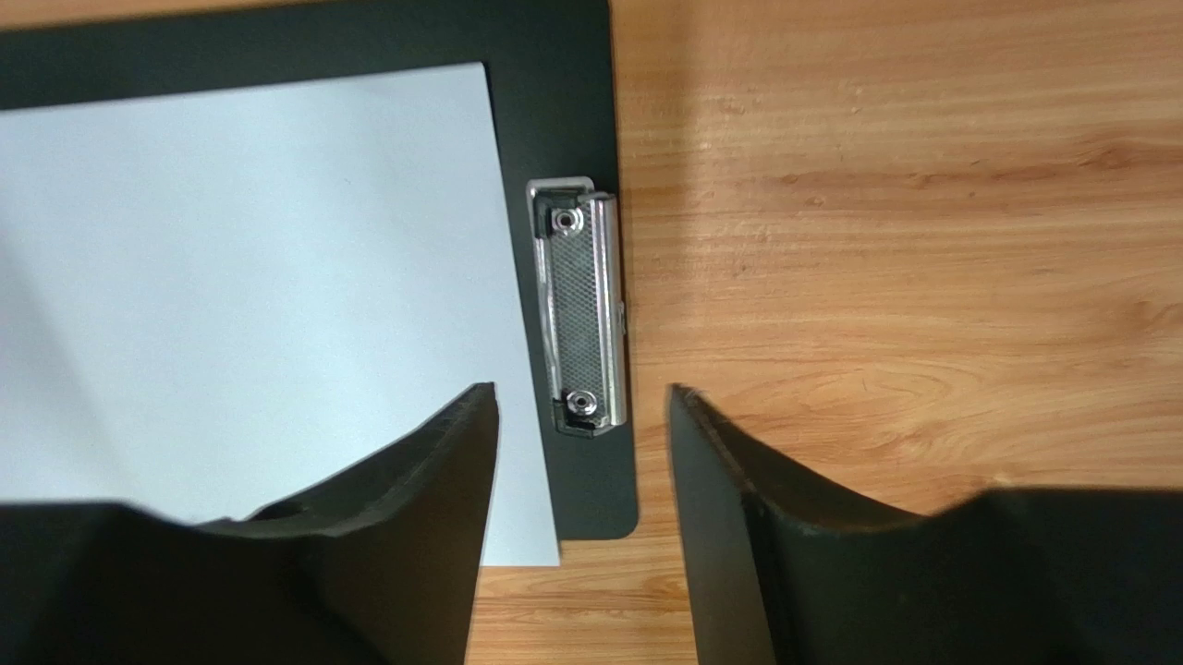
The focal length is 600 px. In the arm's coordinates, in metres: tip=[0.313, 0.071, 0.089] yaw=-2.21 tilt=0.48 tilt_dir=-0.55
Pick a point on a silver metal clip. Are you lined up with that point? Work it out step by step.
Silver metal clip: pixel (573, 211)
Going straight down, the gripper lands at: (592, 302)
Error right in the picture ~ -0.006 m
Error up in the picture ~ 0.034 m
Picture right, in the arm's axes = (cos(yaw), sin(yaw)) = (cos(-2.21), sin(-2.21)) = (-0.597, -0.803)
Picture up, in the arm's axes = (-sin(yaw), cos(yaw)) = (0.803, -0.597)
Move = error right * picture right + error up * picture up = -0.006 * (-0.597, -0.803) + 0.034 * (0.803, -0.597) = (0.031, -0.015) m
Target = tip + move = (0.313, 0.071) + (0.031, -0.015) = (0.344, 0.056) m
Distance to move = sqrt(0.031**2 + (-0.015)**2) = 0.034 m
Lined up (within 0.02 m)? 0.034 >= 0.02, so no
